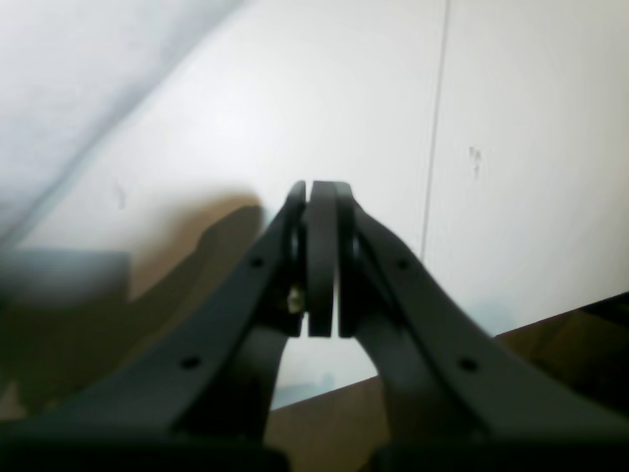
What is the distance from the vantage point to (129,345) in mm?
138

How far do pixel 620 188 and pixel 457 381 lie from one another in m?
0.355

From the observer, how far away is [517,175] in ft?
0.747

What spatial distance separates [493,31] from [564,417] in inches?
8.24

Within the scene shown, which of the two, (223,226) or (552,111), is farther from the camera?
(552,111)

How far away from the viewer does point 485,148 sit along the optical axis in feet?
0.684

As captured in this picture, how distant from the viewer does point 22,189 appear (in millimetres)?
113

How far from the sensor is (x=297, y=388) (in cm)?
17.8

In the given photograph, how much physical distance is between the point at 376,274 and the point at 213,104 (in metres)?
0.093

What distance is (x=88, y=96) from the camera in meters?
0.116

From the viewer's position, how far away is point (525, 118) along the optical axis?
22.0 cm

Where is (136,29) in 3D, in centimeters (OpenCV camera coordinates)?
(-5.7, -6.7, 11.8)

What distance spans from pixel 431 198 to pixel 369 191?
0.043 m

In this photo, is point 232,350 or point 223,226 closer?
point 232,350

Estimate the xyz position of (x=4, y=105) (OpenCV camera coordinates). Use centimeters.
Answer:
(-9.0, -3.8, 10.7)

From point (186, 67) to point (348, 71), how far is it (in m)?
0.068

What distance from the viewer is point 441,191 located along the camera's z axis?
0.199m

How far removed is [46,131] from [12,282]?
0.049 metres

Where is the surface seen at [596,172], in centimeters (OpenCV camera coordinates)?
(22.6, -5.1, 27.6)

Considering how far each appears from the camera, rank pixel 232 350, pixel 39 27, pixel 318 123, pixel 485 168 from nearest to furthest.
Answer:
pixel 232 350, pixel 39 27, pixel 318 123, pixel 485 168

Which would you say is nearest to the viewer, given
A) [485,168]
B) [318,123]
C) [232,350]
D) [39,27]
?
[232,350]

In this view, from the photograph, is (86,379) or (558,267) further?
(558,267)

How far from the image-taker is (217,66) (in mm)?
131
